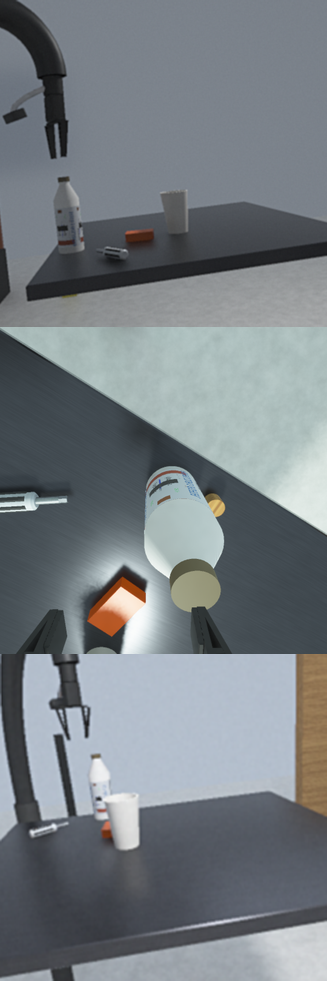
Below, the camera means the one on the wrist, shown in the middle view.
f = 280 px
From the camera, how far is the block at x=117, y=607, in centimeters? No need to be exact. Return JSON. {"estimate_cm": 38}
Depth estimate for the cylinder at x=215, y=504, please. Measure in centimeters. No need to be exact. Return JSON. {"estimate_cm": 34}
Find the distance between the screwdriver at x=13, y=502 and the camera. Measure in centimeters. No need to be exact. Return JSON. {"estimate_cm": 32}
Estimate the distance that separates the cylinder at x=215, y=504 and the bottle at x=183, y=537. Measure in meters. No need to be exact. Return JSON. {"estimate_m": 0.15}
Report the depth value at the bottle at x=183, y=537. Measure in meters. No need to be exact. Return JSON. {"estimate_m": 0.19}
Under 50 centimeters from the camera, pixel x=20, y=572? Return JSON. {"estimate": true}
